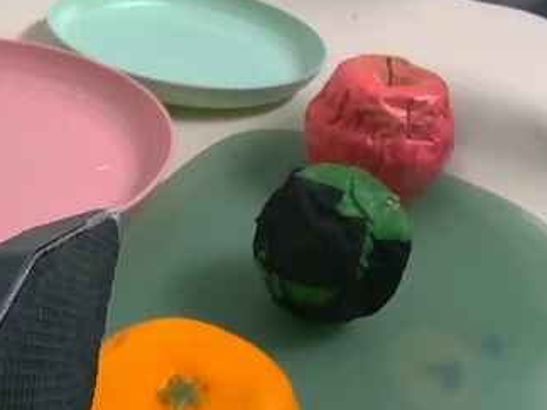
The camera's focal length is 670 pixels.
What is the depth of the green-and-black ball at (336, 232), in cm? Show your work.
True size ≈ 5.9 cm
Endpoints: (296, 314), (367, 172)
Size in the image = √((367 - 296)² + (314 - 172)²) = 159 px
Distance = focal length · true size / size in the image = 670 · 5.9 / 159 = 24.9 cm
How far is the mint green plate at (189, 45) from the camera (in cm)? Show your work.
True size ≈ 18.2 cm
Endpoints: (51, 28), (323, 62)
Size in the image = √((323 - 51)² + (62 - 28)²) = 274 px
Distance = focal length · true size / size in the image = 670 · 18.2 / 274 = 44.5 cm
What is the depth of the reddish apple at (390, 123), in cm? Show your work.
True size ≈ 6.9 cm
Endpoints: (320, 94), (451, 149)
Size in the image = √((451 - 320)² + (149 - 94)²) = 142 px
Distance = focal length · true size / size in the image = 670 · 6.9 / 142 = 32.6 cm
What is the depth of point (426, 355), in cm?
26.4
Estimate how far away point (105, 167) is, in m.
0.324
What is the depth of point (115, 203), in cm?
30.0
